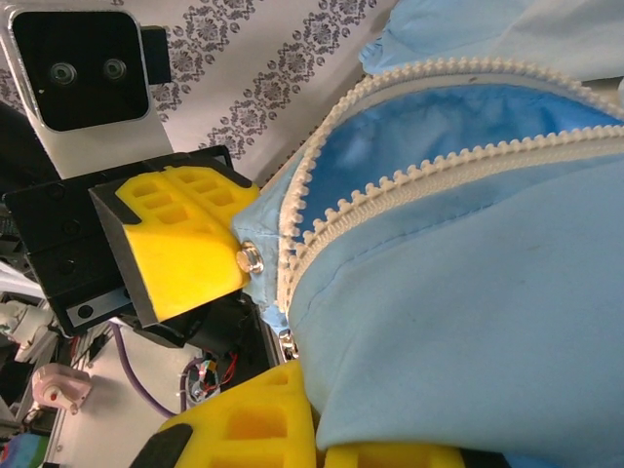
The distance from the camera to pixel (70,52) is 137 mm.
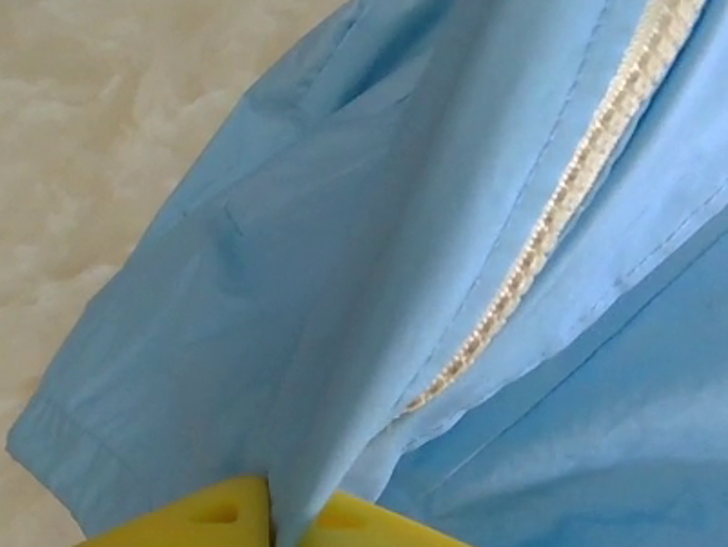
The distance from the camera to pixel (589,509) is 273 mm.
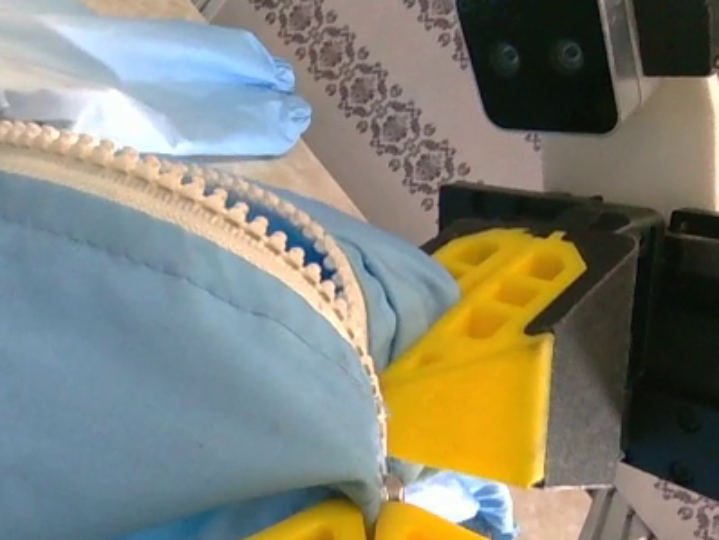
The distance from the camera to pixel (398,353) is 145 mm.
